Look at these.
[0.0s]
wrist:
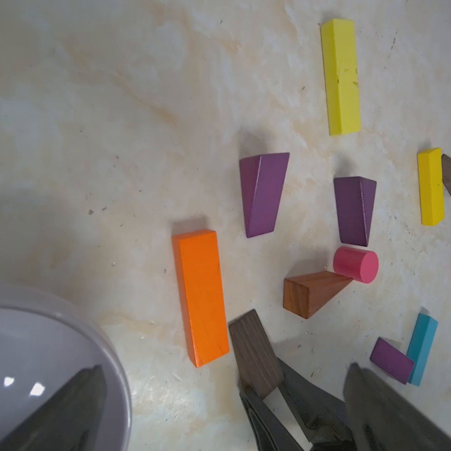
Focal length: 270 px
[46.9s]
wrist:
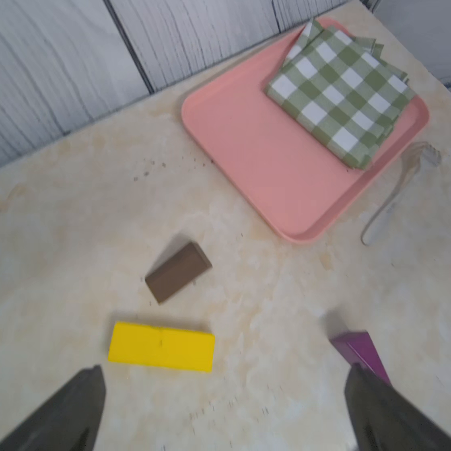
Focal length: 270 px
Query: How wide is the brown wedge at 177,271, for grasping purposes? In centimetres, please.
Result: Just about 2.9 centimetres.
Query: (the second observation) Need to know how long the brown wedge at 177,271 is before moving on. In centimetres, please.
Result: About 5.9 centimetres.
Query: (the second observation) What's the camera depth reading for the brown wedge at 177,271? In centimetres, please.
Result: I'd say 25.6 centimetres.
